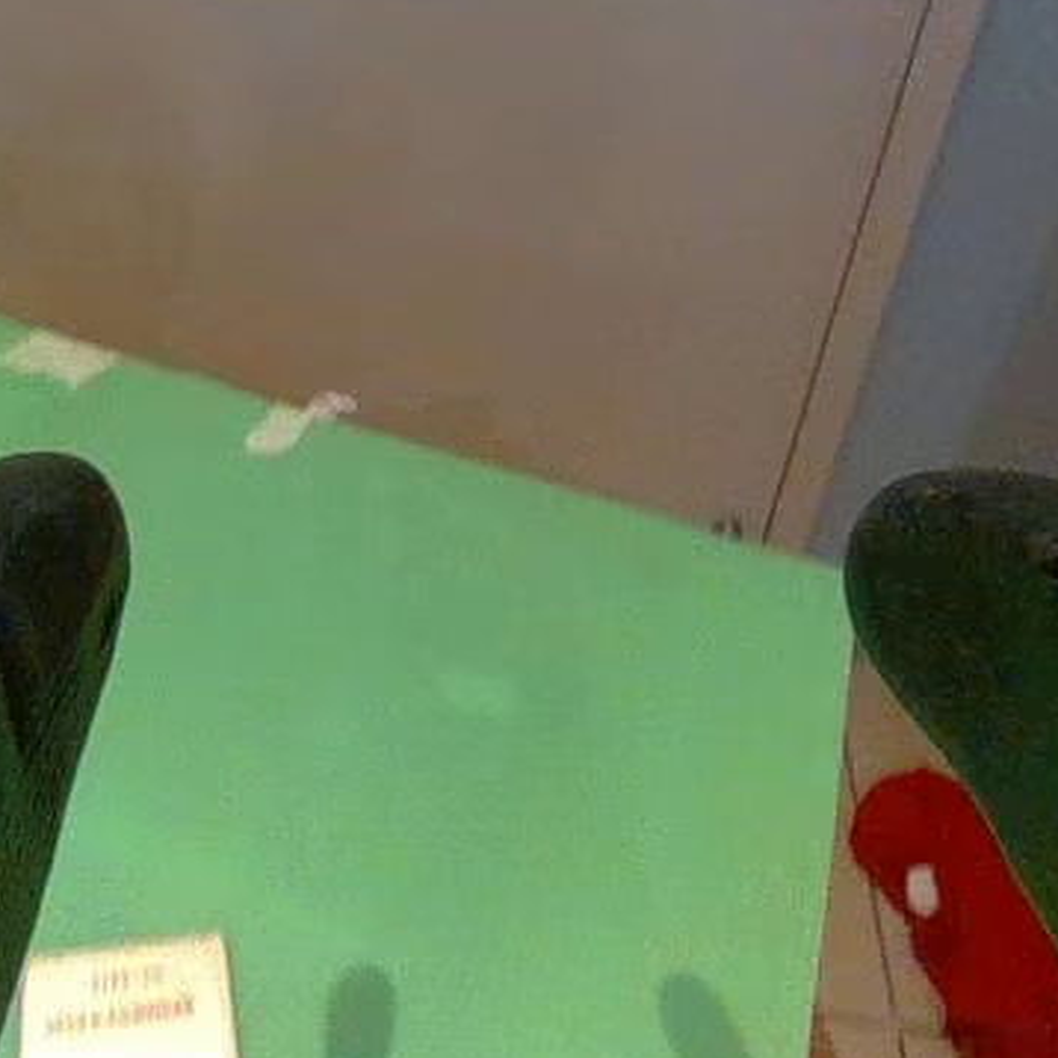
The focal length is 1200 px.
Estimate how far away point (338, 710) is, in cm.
37.6
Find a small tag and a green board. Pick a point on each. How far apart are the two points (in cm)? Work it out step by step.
Small tag: pixel (128, 1029), depth: about 28.6 cm
Green board: pixel (477, 740), depth: about 37.1 cm
Offset across the image: about 10.0 cm
Depth offset = 37.1 - 28.6 = 8.5 cm
Total distance = sqrt(offset across the image^2 + depth offset^2) = sqrt(10.0^2 + 8.5^2) = 13.1 cm
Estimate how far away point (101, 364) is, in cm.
53.7
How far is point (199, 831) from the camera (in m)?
0.335
